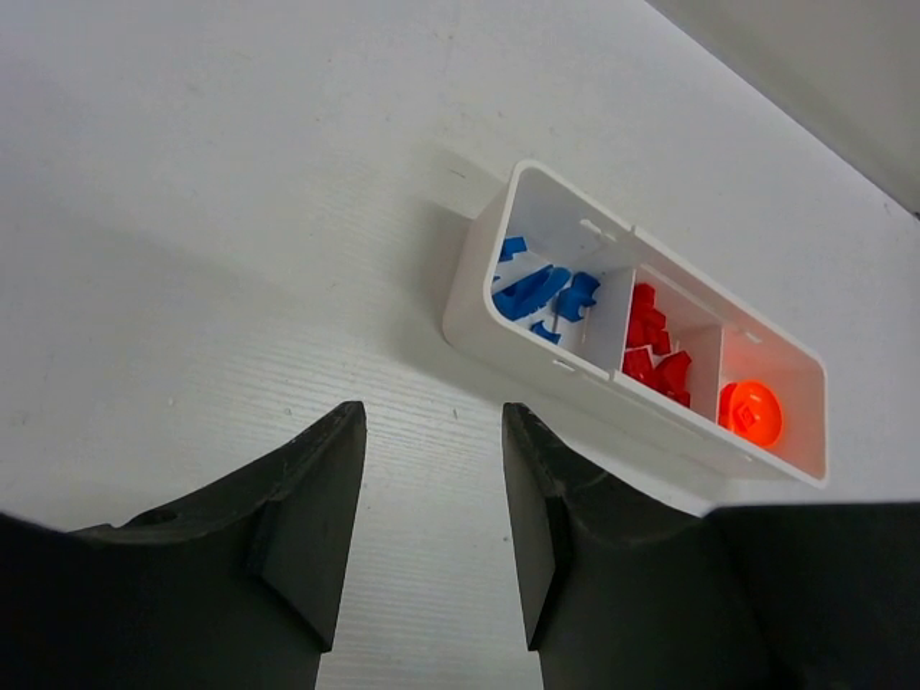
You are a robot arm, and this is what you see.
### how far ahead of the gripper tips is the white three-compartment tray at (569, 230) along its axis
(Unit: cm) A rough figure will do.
19 cm.

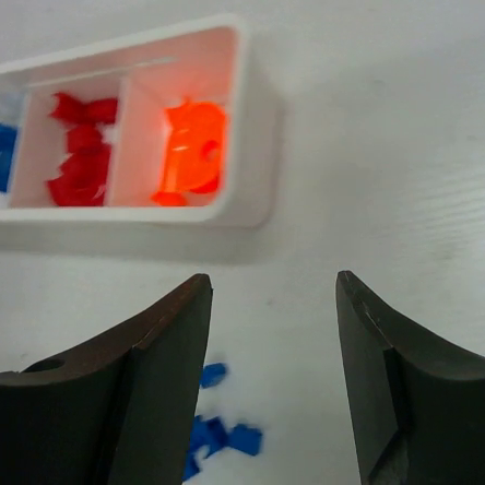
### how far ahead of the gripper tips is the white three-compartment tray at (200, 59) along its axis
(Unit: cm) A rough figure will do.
13 cm.

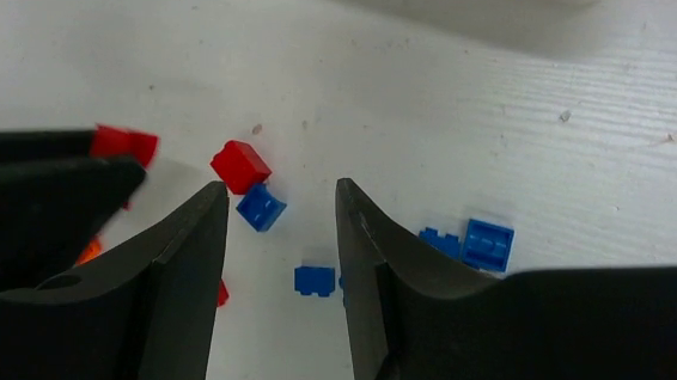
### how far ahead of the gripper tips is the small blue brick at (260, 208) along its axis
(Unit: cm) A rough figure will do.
3 cm.

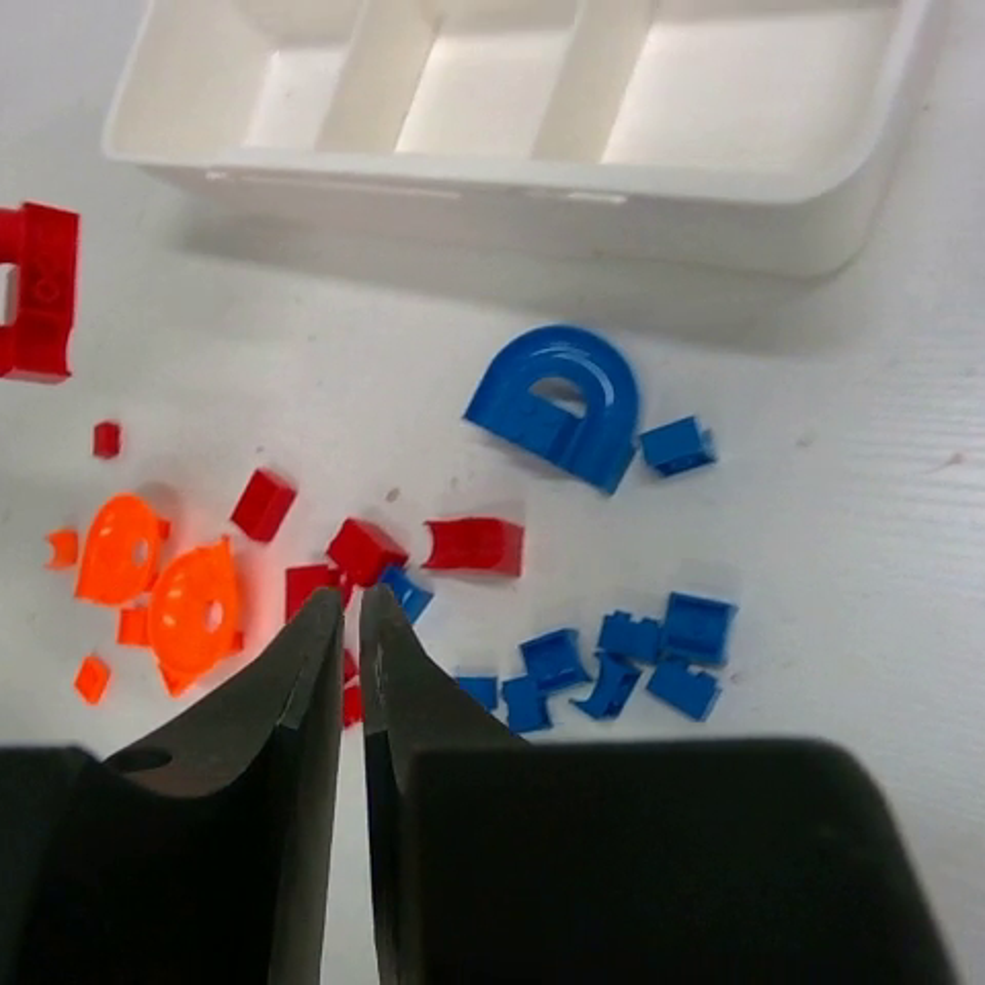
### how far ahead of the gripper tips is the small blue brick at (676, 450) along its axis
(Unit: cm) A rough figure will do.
6 cm.

